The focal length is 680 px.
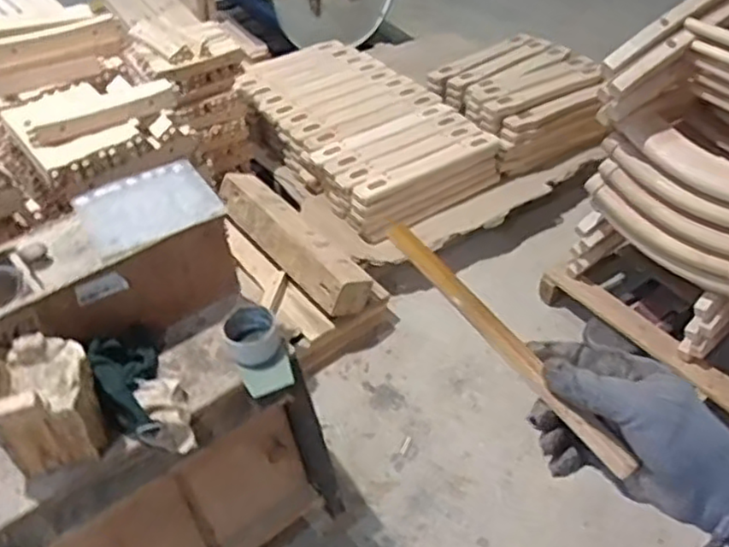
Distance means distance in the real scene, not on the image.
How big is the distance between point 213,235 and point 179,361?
0.203 metres

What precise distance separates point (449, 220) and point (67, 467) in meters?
1.352

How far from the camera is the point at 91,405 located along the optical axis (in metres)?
0.917

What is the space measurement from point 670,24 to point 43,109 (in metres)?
1.328

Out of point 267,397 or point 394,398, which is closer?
point 267,397

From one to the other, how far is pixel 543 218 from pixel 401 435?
934mm

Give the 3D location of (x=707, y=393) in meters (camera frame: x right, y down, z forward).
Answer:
(0.811, 0.284, 1.578)

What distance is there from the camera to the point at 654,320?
1767mm

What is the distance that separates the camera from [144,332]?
3.541ft

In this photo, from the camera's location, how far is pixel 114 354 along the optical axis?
40.85 inches

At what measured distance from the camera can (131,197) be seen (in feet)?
3.702

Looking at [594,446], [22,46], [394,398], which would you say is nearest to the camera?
[594,446]

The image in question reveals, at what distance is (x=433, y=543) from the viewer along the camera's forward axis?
1447mm

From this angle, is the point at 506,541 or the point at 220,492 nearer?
the point at 220,492

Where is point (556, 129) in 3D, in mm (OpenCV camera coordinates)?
(617, -462, 2158)

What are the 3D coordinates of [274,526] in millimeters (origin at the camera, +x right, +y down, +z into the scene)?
(-168, 477, 1286)

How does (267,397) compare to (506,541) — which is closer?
(267,397)

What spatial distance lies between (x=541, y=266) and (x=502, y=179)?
0.300 metres

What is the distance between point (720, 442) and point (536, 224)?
1880mm

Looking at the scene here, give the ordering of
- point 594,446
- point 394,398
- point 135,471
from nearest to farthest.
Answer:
point 594,446, point 135,471, point 394,398

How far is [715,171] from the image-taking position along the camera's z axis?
1373 millimetres

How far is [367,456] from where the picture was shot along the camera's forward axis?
5.226 feet

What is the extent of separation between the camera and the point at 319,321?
1.782m
